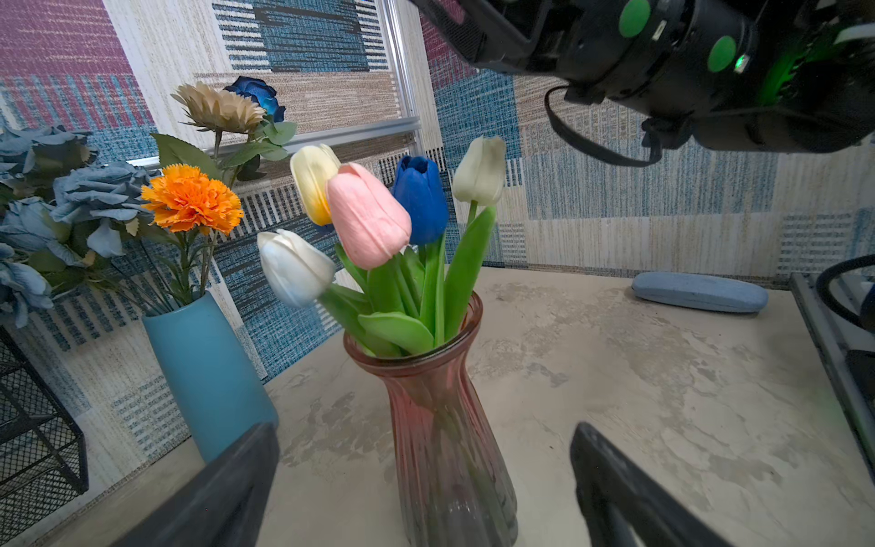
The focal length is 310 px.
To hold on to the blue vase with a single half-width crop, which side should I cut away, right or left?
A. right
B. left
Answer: A
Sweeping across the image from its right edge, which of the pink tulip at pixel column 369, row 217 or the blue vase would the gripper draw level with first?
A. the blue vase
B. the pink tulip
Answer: B
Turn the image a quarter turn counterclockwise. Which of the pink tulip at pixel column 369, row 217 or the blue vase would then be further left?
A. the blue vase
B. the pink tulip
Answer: B
